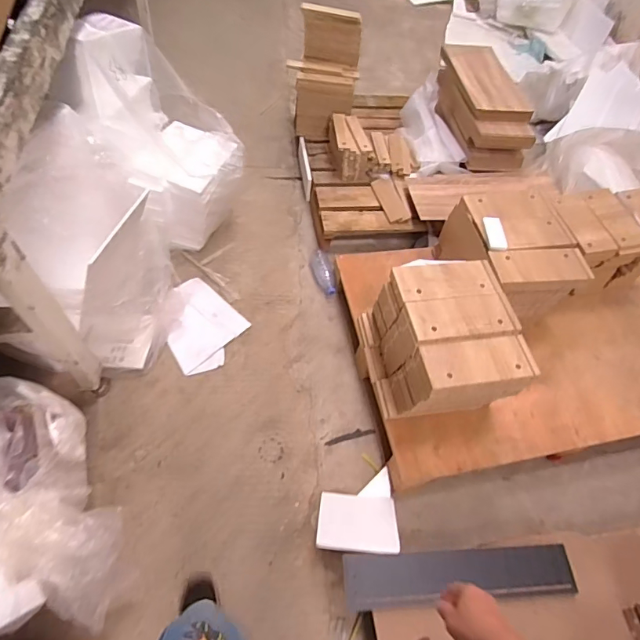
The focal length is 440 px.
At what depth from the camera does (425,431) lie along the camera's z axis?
1267 millimetres

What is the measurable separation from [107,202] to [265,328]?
0.62 meters

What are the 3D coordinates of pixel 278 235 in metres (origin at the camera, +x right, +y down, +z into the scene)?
(-0.168, -0.338, 1.774)

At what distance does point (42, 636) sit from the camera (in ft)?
3.30

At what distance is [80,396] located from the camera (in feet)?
4.40

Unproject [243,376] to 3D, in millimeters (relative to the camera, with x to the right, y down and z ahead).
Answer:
(-249, 186, 1442)

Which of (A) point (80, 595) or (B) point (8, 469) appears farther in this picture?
(B) point (8, 469)

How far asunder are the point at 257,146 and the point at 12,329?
1.35 m

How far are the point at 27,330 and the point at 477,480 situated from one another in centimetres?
125.2

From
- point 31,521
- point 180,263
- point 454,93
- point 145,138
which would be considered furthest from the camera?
point 454,93

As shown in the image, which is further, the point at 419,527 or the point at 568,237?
the point at 568,237

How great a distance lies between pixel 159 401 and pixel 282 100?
162.5cm

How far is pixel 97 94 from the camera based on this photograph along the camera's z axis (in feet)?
4.24

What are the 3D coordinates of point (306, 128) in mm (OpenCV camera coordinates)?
(-58, -813, 1879)

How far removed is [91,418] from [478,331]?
1124mm

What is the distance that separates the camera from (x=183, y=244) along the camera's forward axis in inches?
62.46

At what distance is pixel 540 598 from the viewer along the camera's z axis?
3.520ft

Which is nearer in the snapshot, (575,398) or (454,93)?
(575,398)

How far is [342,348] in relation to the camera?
60.15 inches

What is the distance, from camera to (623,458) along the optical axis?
4.527ft

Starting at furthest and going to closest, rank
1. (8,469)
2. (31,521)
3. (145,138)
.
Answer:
(145,138), (8,469), (31,521)

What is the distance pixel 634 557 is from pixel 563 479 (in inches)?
9.95

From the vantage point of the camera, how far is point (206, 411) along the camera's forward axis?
4.513 ft
